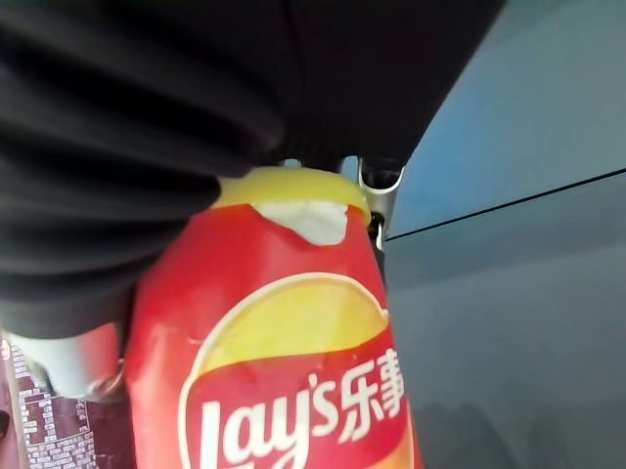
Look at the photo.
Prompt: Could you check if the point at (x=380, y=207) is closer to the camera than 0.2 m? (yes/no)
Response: yes

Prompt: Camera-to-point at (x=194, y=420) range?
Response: Its depth is about 0.066 m.

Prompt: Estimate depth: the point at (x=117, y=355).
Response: Looks like 0.075 m.

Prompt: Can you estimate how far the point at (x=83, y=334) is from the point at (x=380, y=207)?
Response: I get 0.099 m.

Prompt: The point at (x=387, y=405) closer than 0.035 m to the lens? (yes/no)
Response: no

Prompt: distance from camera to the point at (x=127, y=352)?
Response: 0.074 m or so.

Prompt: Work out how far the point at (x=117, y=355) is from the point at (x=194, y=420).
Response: The distance is about 0.026 m.

